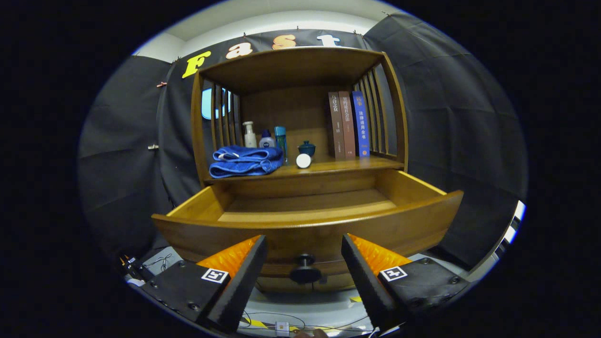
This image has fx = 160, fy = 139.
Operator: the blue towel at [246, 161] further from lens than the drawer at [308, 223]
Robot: Yes
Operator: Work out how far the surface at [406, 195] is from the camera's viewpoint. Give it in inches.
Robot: Its depth is about 11.6 inches.
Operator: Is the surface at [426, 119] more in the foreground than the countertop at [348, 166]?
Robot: No
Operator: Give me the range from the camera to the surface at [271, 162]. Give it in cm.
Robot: Approximately 38.9 centimetres.
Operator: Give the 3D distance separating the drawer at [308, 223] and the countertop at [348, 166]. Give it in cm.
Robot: 25.4 centimetres or so.
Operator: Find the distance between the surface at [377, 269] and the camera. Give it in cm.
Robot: Around 6.8 centimetres.
